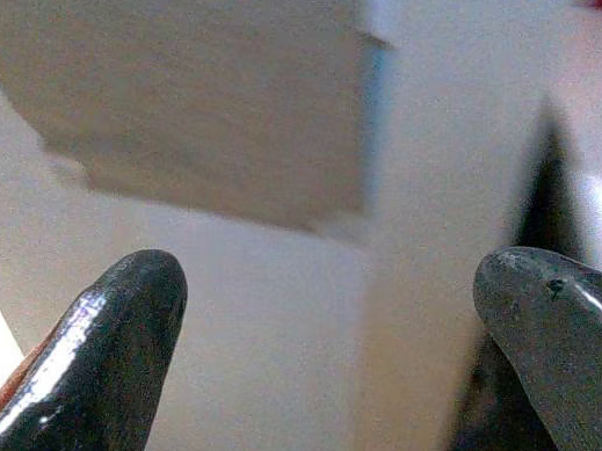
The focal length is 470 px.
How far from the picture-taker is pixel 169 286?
9.2 centimetres

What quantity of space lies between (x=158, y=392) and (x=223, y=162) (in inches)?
11.73

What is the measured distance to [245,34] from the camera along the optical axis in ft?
0.998

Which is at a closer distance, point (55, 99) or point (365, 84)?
point (365, 84)

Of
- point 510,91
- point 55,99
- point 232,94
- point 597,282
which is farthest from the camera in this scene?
point 55,99

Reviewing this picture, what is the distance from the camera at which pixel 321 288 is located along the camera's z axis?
1.354 ft

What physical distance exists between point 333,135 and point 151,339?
0.852 feet

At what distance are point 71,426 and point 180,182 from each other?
358 mm

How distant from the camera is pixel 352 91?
301 mm

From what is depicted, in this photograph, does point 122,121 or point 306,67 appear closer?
point 306,67

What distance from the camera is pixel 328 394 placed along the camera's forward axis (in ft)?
1.607

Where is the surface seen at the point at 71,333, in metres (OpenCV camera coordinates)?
(-0.033, 0.016, 0.067)

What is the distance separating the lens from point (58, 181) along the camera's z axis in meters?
0.466

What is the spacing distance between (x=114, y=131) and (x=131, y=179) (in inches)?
1.84

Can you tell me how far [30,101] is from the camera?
1.351 ft

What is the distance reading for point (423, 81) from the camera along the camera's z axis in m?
0.286

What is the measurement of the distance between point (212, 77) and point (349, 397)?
33.7 cm

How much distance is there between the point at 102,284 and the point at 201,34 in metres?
0.276

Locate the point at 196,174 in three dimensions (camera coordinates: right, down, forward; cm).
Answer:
(-8.7, -4.2, 39.0)

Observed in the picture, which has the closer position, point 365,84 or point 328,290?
point 365,84

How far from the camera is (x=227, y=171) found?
37.4cm

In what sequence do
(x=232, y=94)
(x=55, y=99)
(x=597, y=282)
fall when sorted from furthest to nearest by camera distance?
(x=55, y=99)
(x=232, y=94)
(x=597, y=282)

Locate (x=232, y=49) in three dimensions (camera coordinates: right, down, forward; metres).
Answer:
(-0.045, -0.116, 0.313)
